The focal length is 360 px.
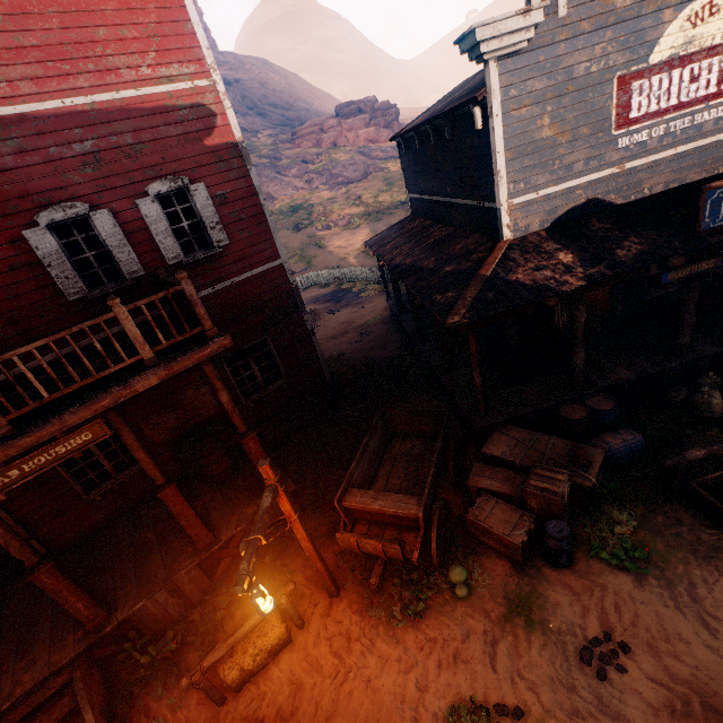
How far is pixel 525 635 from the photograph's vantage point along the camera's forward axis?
543cm

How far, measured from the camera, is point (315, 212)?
1481 inches

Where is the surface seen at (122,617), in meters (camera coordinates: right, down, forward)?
(-4.23, 4.53, 6.39)

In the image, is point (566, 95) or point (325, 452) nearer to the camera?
point (566, 95)

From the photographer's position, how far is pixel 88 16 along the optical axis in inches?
257

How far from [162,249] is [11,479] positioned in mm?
5134

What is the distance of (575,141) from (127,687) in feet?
43.9

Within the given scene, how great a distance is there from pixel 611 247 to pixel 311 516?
848 centimetres

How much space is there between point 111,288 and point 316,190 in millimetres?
39774

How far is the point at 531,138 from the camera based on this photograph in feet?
24.3

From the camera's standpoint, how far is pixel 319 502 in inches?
344

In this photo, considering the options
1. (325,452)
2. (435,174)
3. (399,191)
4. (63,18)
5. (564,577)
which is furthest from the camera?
(399,191)

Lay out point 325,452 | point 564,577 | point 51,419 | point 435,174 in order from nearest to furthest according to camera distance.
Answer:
1. point 51,419
2. point 564,577
3. point 325,452
4. point 435,174

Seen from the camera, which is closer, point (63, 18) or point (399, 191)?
point (63, 18)

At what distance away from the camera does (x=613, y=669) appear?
485 centimetres

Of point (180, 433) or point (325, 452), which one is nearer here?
point (180, 433)

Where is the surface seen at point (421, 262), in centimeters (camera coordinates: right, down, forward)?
(165, -269, 985)

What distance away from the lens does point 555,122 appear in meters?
7.36

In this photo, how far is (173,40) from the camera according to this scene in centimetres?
731

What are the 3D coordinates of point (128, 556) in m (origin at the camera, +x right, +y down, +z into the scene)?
(-4.88, 4.07, 7.56)

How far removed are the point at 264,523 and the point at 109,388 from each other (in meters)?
2.97

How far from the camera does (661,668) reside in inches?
187

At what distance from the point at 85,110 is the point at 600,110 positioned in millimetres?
10072
